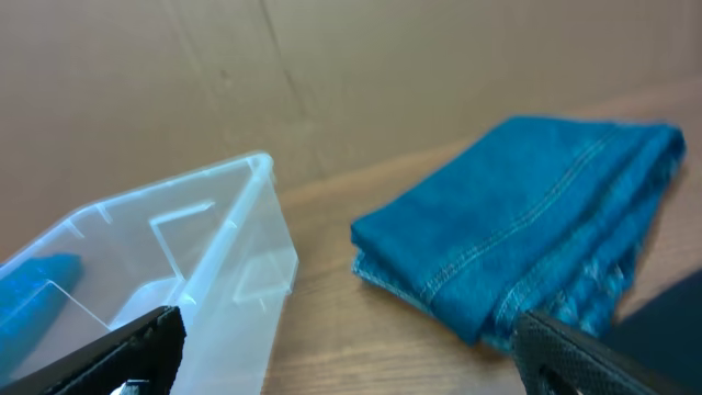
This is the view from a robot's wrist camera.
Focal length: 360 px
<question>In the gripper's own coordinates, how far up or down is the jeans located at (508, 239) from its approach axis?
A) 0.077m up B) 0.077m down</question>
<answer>B) 0.077m down</answer>
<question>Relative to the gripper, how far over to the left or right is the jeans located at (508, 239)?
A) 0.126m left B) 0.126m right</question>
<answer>B) 0.126m right</answer>
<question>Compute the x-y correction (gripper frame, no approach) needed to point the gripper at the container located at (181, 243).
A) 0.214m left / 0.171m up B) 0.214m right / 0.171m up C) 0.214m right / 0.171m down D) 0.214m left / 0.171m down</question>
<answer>D) 0.214m left / 0.171m down</answer>
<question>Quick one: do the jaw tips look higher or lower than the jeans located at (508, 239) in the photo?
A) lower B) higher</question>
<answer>A) lower</answer>
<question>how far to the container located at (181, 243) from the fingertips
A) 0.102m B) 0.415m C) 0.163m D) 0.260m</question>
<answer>B) 0.415m</answer>
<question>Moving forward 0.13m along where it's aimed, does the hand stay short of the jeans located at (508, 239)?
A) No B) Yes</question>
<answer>B) Yes</answer>
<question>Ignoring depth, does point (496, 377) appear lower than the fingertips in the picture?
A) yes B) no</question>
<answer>A) yes</answer>
